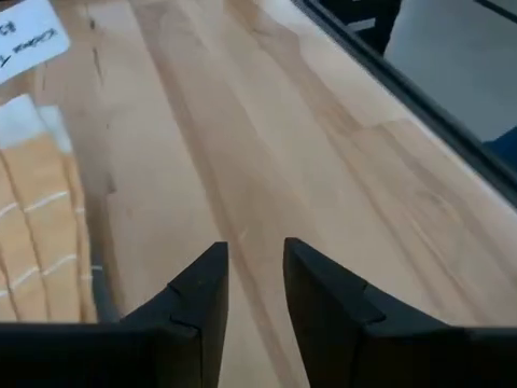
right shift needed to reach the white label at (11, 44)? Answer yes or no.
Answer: No
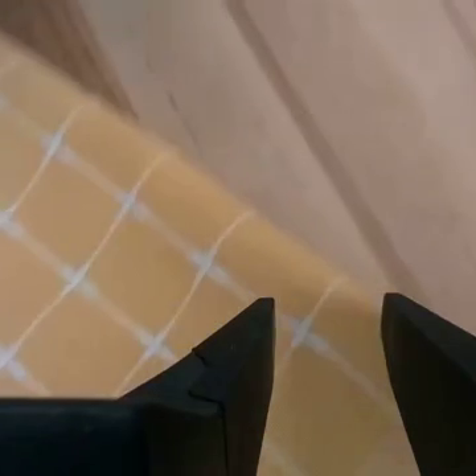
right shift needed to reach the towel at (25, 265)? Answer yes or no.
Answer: No
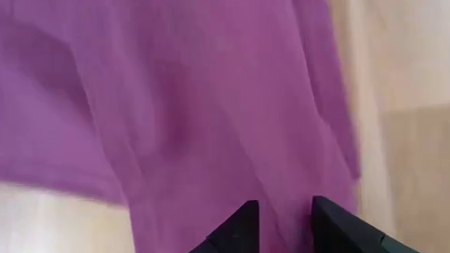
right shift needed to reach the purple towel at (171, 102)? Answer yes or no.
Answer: No
